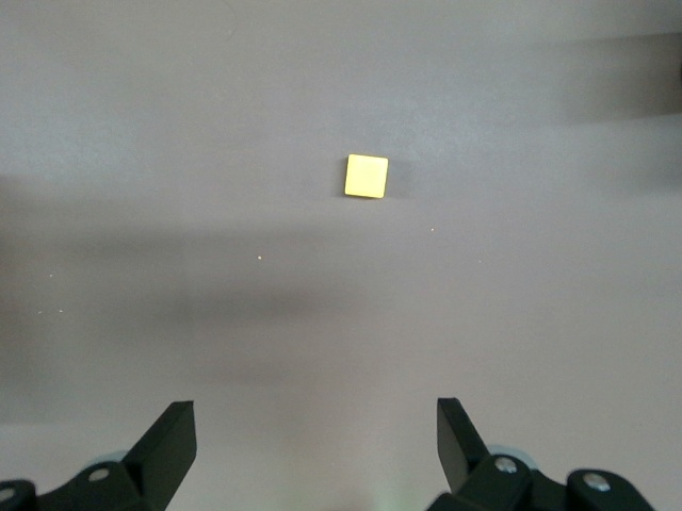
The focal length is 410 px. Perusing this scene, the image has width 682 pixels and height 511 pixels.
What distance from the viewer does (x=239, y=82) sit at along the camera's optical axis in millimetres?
545

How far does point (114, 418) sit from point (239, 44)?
595 mm

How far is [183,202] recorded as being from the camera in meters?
0.580

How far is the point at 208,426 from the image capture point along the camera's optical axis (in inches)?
25.49

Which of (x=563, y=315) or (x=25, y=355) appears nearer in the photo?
(x=563, y=315)

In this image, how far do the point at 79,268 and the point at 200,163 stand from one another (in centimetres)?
24.5

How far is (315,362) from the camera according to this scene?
62.0cm

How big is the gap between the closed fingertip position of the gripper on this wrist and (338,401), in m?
0.495

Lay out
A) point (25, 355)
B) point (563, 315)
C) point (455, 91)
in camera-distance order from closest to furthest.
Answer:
1. point (455, 91)
2. point (563, 315)
3. point (25, 355)

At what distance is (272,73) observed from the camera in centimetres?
54.2

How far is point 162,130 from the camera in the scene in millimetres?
561

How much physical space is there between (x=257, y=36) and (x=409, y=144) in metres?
0.243

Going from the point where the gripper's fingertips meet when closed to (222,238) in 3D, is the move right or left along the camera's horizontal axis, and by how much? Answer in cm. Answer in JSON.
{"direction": "left", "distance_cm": 16.3}

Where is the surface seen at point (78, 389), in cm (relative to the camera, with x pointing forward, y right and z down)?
(64.3, -41.8, 20.8)

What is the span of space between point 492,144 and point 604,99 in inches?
6.00

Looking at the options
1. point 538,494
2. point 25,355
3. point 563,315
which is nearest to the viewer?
point 538,494

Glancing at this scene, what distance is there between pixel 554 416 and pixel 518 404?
0.060 m

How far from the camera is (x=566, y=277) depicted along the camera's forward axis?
581mm

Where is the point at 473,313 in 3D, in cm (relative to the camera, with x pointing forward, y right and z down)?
(59.6, 18.8, 8.2)

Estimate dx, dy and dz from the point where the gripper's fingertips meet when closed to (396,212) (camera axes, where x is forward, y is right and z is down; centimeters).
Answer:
(40.9, 8.4, -12.2)

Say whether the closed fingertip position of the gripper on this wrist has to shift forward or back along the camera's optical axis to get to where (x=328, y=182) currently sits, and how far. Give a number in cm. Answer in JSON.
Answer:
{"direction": "forward", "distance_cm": 40.4}

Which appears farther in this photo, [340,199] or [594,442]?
[594,442]

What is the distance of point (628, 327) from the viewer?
1.943 ft

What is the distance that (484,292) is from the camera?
590 millimetres

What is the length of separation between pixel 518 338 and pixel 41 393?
2.437 feet

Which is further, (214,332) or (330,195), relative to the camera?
(214,332)

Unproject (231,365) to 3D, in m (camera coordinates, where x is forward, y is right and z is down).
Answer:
(0.626, -0.170, 0.165)
